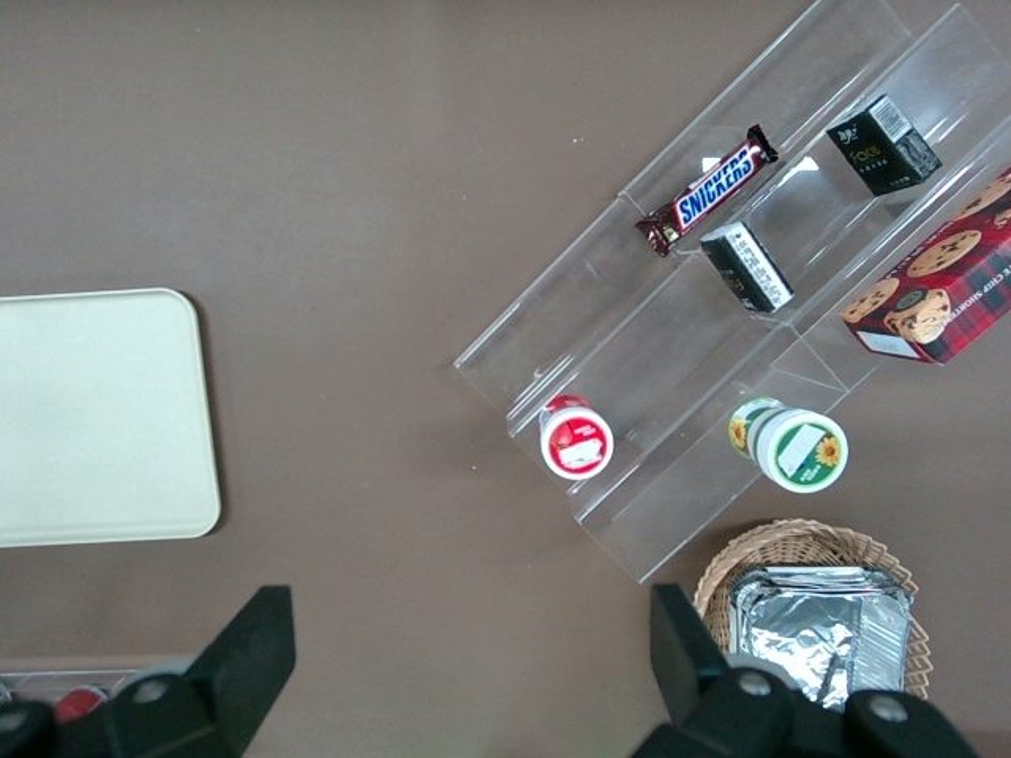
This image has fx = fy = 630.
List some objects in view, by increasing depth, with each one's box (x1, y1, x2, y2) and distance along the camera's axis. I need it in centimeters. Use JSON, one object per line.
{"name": "white round container", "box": [730, 398, 848, 493], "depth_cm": 39.0}
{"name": "white round container", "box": [540, 395, 614, 480], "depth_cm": 42.9}
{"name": "chocolate bar", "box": [700, 223, 793, 313], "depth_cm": 42.9}
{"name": "chocolate bar", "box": [637, 125, 779, 257], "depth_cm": 50.4}
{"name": "clear acrylic shelf", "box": [457, 0, 1011, 581], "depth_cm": 62.1}
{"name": "wicker basket", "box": [693, 520, 934, 700], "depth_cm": 63.6}

